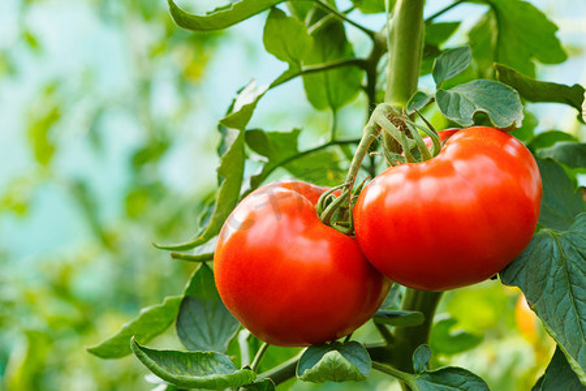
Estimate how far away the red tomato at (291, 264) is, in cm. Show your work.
Opposite edges: (247, 195), (347, 335)
Physical size ≈ 6.5 cm
Apparent size = √((347 − 247)² + (335 − 195)²) = 172 px
Focal length ≈ 1680 px
Distance = focal length × physical size / apparent size = 1680 × 6.5 / 172 = 63.5 cm
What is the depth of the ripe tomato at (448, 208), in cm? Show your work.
Opposite edges: (352, 210), (540, 210)
Physical size ≈ 6.9 cm
Apparent size = 540 − 352 = 188 px
Distance = focal length × physical size / apparent size = 1680 × 6.9 / 188 = 61.7 cm
